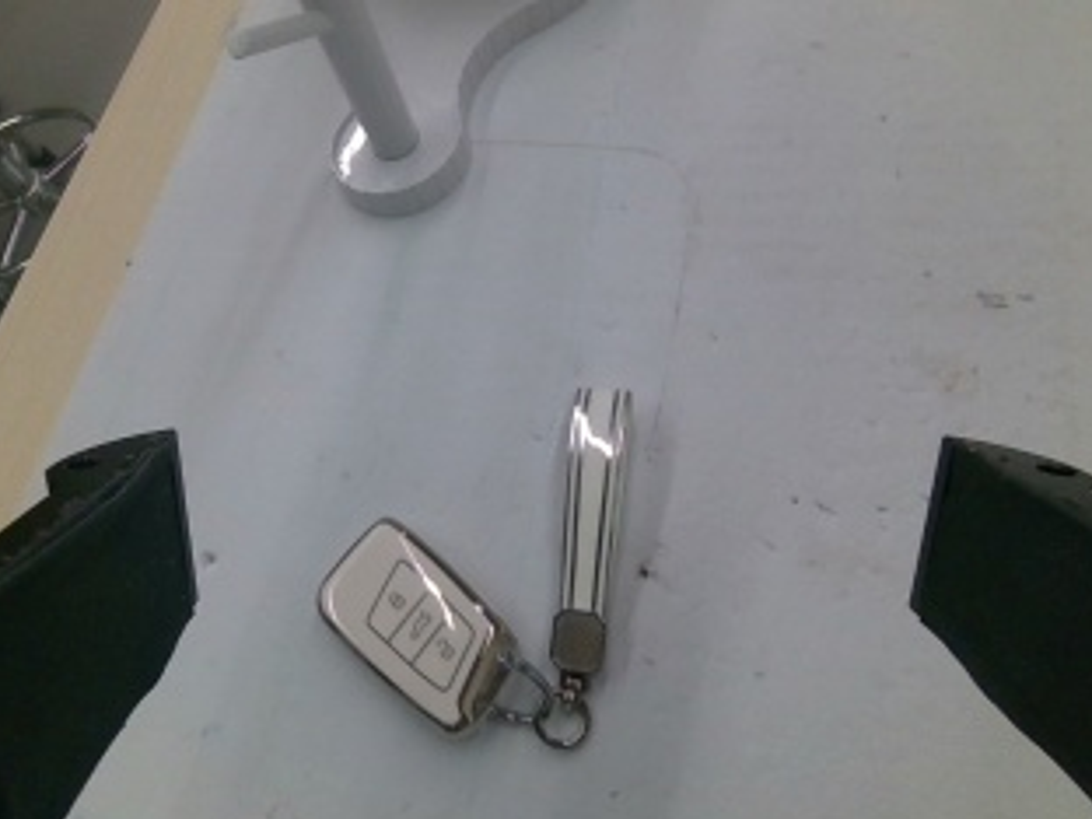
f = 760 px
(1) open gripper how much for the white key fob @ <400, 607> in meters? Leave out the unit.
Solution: 0.036
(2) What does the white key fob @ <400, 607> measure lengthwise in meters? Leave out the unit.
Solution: 0.065
